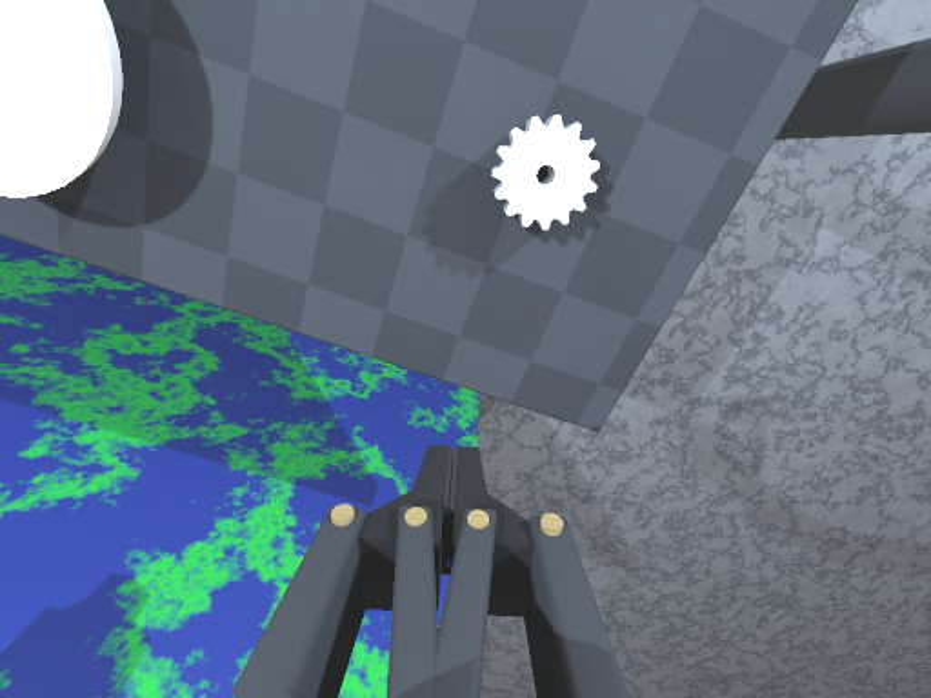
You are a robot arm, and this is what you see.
How far is the gear at (564, 171) beyond where the jaws currently end, along the gripper axis? 4.5 inches.
What's the lateral misalignment of the gear at (564, 171) relative to the jaws? Right 1.7 inches.
Does the spot at pixel (510, 382) lie closer than 8.3 inches to the tips of the claw? Yes.
Tell me how to nudge the arm so it's aiming right at the spot at pixel (406, 237). Left 1.2 inches / up 1.6 inches.
Straight-line distance, gripper fingertips to the spot at pixel (51, 691)? 14.2 inches.
How far should the end effector advance along its axis to be level with the spot at pixel (406, 237)? 5.4 inches.
